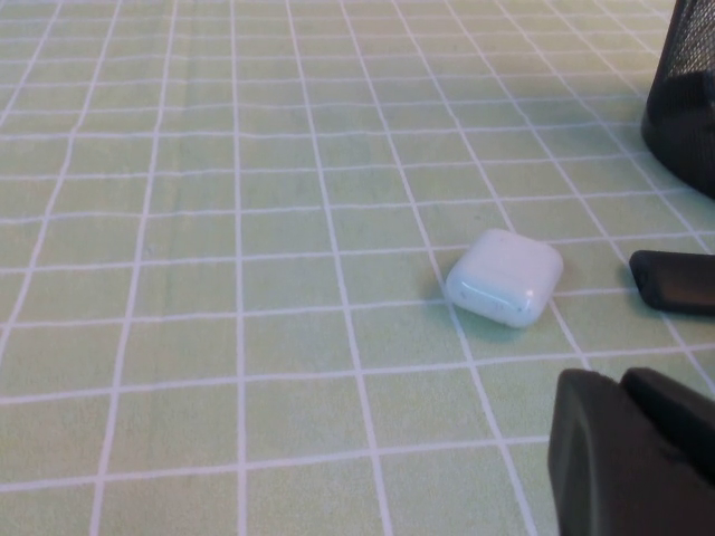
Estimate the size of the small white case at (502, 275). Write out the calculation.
Physical size: about 4.3 cm
Edge pixels: (461, 259), (551, 295)
Size in the image = sqrt((551 - 461)^2 + (295 - 259)^2) = 97 px
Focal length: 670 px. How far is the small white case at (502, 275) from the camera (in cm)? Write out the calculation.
Distance = focal length * physical size / size in the image = 670 * 4.3 / 97 = 29.7 cm
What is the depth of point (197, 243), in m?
0.340
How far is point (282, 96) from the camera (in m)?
0.467
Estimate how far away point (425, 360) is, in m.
0.286
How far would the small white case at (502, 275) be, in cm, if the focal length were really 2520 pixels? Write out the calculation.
Distance = focal length * physical size / size in the image = 2520 * 4.3 / 97 = 111.7 cm
